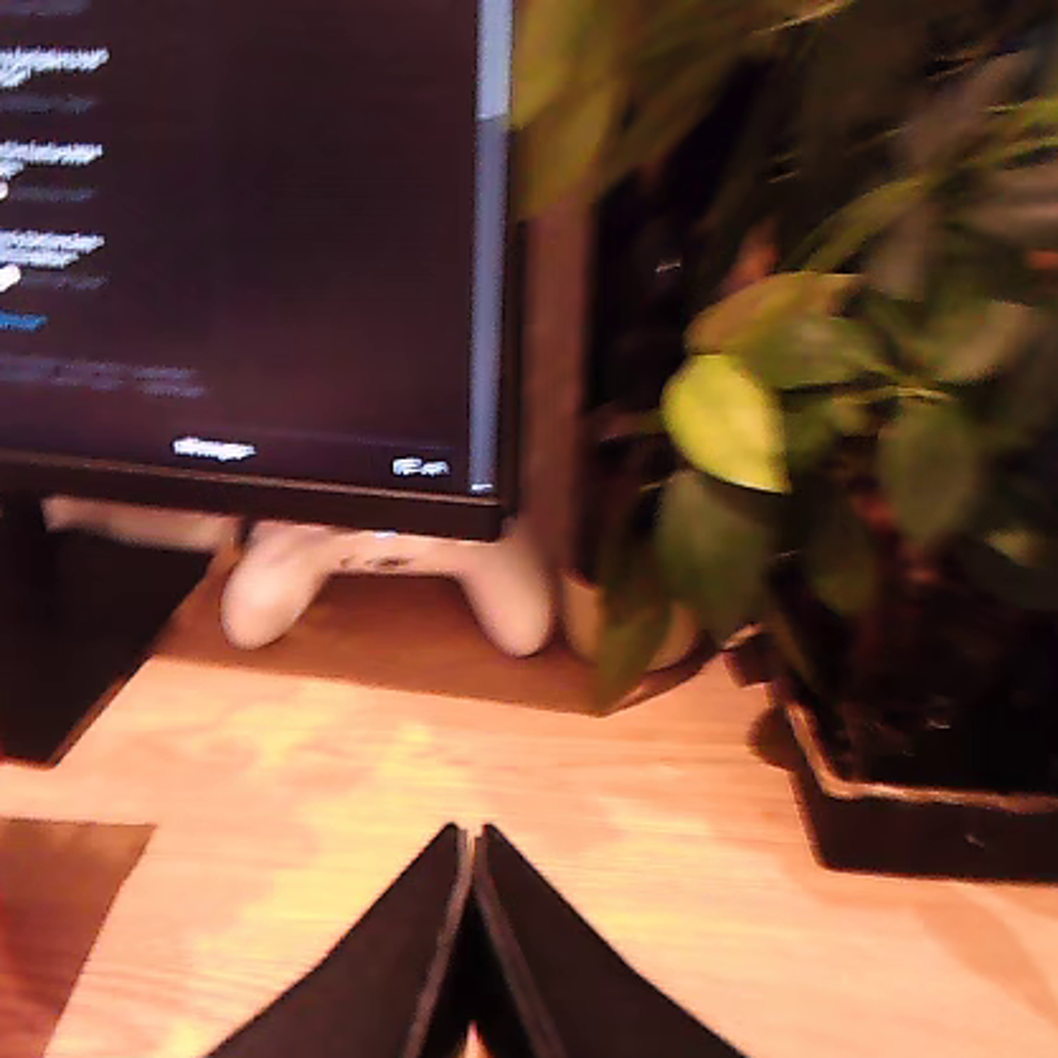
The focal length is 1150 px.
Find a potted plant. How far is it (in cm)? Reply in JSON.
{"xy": [957, 432], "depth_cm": 34.1}
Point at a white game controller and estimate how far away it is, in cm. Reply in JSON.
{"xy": [287, 564], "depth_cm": 56.6}
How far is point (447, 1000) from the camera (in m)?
0.101
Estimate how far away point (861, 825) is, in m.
0.422
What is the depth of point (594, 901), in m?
0.427
